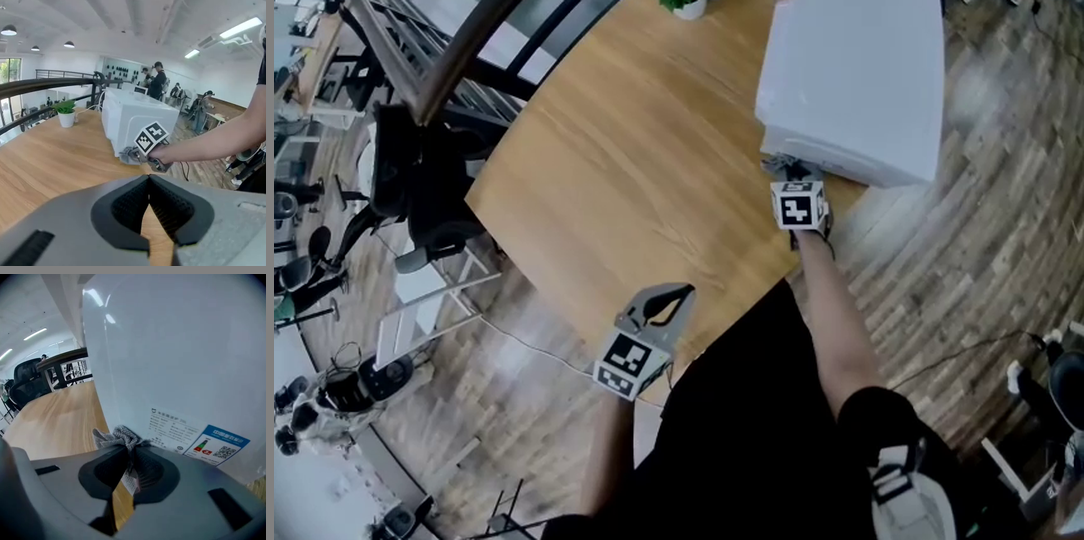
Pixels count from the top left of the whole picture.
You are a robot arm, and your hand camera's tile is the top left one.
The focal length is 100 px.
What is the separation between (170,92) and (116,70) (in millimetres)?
4166

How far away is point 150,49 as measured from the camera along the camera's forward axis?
163.10 inches

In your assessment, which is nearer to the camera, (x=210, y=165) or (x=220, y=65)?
(x=210, y=165)

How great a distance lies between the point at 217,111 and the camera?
117.01 inches

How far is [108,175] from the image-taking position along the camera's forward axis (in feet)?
1.269

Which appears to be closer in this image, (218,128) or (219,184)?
(218,128)

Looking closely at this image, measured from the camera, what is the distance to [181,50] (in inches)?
147.67

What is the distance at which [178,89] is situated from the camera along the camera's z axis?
4239 millimetres

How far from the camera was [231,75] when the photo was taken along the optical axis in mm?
2273

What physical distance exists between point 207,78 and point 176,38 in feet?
7.830

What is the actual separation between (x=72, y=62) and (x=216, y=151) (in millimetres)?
7194

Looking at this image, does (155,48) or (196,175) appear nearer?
(196,175)

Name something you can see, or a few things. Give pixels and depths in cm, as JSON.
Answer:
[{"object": "microwave", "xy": [133, 119], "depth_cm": 39.2}]

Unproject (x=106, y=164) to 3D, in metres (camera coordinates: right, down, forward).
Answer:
(-0.117, 0.136, 0.435)

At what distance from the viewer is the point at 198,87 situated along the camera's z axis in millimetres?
4291

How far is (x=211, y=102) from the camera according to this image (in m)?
3.329

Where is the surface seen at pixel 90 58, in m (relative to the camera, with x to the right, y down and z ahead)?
(-2.559, -4.176, 4.797)

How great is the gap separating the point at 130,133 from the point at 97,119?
481 mm
